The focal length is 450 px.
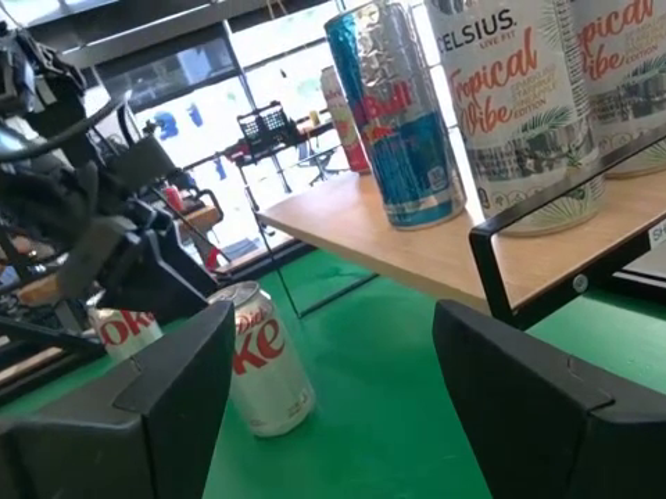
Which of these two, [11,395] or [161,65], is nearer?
[11,395]

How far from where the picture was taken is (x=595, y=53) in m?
0.23

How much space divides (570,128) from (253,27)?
345.4cm

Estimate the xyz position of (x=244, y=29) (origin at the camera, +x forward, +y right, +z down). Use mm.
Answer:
(3201, -637, -1582)

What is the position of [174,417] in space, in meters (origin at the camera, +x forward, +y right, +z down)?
(0.066, -0.024, 0.025)

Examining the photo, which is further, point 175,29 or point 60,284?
point 175,29

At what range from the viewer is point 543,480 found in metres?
0.07

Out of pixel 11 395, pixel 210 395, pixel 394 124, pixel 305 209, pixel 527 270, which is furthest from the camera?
pixel 11 395

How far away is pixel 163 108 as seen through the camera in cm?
305.9

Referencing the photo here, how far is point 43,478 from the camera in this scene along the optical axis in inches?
1.46

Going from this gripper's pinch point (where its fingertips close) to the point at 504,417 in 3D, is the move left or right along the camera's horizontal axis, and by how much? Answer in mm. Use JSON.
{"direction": "right", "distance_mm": 27}

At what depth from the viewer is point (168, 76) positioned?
10.153ft

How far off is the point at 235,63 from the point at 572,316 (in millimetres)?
3236

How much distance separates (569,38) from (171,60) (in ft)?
11.05

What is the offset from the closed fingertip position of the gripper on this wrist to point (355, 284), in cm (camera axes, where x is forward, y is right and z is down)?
(52.3, 2.8, 3.0)

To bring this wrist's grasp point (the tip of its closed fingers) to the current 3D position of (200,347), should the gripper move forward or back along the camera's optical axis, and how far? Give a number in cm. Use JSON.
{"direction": "back", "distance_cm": 3.2}

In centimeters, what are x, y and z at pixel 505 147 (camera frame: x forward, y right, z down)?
(21.6, 8.0, -4.8)

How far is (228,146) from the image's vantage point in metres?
3.21

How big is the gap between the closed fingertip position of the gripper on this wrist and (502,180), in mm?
148

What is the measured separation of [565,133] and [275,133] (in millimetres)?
3178

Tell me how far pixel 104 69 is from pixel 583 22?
340.7 centimetres

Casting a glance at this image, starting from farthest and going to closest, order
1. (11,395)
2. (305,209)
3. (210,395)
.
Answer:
(11,395)
(305,209)
(210,395)

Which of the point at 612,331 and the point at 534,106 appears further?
the point at 612,331

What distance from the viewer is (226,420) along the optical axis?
43.1 centimetres

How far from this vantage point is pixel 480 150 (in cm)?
22.6

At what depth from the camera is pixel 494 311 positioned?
0.17 meters

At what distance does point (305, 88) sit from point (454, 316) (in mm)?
3528
